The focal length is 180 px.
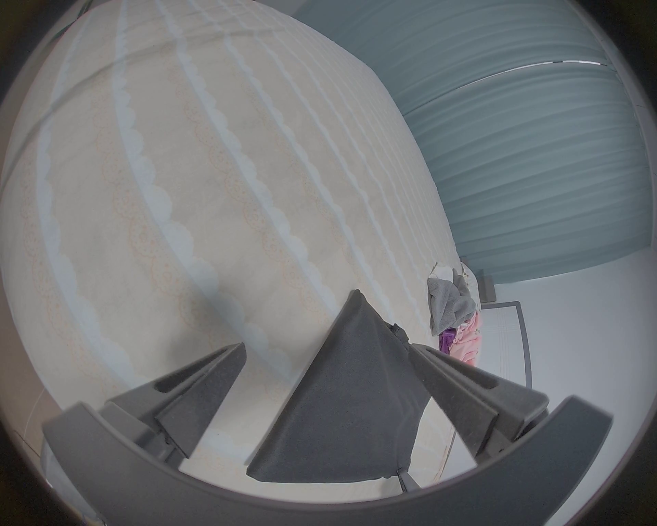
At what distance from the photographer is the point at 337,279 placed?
18.9cm

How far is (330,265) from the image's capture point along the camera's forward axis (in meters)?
0.185

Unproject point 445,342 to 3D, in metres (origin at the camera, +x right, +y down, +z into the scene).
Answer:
(0.348, 0.234, 0.442)

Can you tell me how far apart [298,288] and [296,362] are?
64 mm

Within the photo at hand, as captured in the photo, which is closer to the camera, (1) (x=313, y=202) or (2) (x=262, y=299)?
(2) (x=262, y=299)

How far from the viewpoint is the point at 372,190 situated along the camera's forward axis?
28.4 cm

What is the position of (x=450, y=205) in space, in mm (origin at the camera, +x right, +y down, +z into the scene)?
(1021, -477, 1256)

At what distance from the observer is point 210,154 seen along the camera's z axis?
11.2 cm

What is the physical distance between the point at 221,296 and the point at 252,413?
90mm

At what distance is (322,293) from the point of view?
0.171 metres

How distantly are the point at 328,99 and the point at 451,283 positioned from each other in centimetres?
52.7

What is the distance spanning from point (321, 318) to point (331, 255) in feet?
0.217

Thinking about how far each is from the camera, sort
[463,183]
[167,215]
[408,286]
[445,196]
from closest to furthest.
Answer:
1. [167,215]
2. [408,286]
3. [463,183]
4. [445,196]

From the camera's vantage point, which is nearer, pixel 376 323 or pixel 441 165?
pixel 376 323

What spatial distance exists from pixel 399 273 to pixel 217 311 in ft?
0.925

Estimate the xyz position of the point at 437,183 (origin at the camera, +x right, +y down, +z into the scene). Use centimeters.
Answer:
(88.5, -64.6, 122.6)

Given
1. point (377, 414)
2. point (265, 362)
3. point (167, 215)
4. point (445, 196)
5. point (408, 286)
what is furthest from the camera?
point (445, 196)

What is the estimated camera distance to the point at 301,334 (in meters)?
0.147

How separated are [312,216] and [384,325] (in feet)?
0.540

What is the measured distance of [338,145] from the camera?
0.785 ft

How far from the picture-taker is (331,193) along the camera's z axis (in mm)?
207

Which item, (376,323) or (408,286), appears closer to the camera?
(376,323)

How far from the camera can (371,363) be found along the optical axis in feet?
0.625
